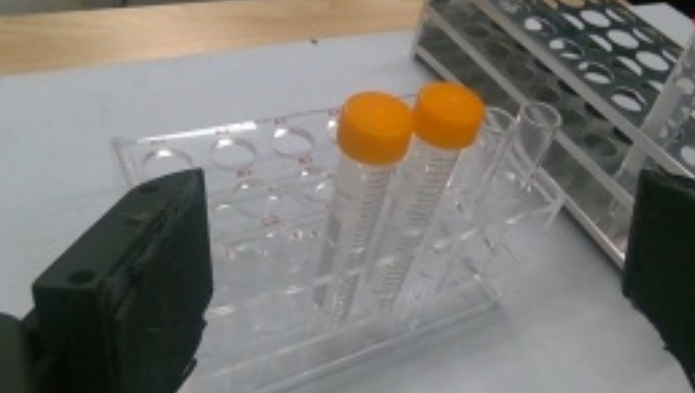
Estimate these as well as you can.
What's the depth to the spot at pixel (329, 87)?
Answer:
about 37.9 cm
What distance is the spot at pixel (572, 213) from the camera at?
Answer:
about 32.7 cm
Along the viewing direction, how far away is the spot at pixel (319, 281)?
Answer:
about 18.6 cm
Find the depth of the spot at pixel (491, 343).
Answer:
about 26.1 cm
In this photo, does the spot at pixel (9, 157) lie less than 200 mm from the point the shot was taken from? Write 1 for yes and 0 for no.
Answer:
0
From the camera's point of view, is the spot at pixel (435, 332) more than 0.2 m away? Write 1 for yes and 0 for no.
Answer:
1
